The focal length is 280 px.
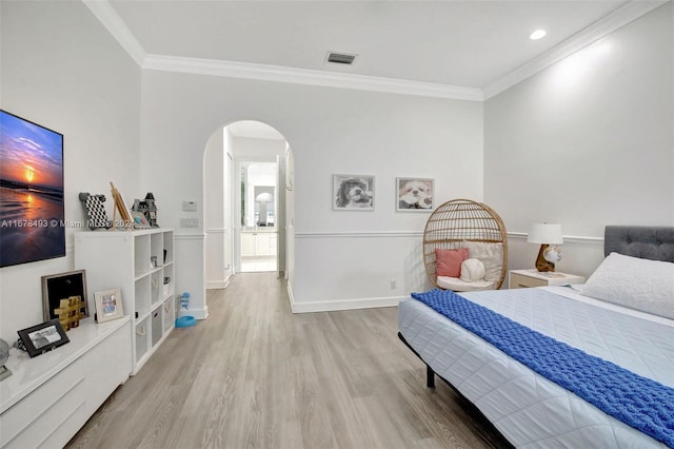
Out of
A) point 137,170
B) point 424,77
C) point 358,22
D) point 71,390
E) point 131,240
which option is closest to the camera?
point 71,390

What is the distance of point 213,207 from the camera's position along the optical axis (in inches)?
178

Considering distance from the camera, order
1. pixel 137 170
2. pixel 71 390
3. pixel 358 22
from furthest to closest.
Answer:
pixel 137 170
pixel 358 22
pixel 71 390

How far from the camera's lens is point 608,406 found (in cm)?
85

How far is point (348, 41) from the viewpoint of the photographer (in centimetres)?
276

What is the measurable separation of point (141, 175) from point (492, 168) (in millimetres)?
4259

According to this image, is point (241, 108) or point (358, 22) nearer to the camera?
point (358, 22)

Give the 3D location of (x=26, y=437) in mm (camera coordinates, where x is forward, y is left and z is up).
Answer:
(1164, 1281, -881)

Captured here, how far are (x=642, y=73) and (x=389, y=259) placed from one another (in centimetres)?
281

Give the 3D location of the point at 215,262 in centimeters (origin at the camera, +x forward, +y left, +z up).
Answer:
(453, 195, -62)

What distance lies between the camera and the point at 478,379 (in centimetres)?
127

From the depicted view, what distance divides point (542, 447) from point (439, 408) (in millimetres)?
867

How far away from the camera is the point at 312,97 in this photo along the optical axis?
339cm

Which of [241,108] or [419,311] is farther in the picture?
[241,108]

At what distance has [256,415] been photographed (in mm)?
1657

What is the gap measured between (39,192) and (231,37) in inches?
80.8

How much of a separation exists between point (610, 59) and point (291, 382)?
12.3 feet

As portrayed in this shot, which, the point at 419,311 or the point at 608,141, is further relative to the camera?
the point at 608,141

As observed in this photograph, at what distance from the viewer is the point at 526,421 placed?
102 cm

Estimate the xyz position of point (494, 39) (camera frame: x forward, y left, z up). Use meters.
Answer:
(2.73, -1.53, 1.79)

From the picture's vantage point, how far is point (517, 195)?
343cm

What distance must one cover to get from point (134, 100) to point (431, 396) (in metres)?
3.70

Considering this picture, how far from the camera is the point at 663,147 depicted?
84.7 inches
